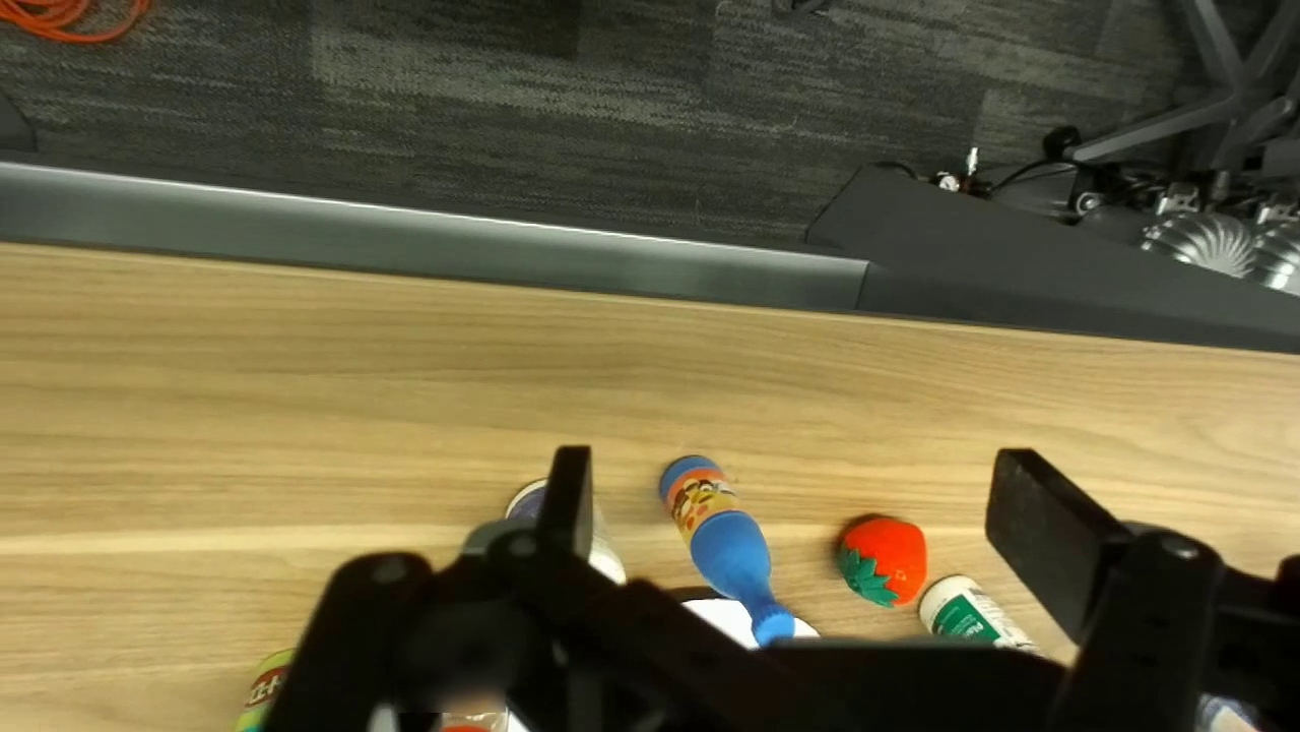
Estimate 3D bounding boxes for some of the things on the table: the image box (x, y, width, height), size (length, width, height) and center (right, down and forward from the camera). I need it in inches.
- red toy strawberry: [837, 516, 89, 92], [1.5, 1.4, 1.7], [4.9, 4.0, 15.9] in

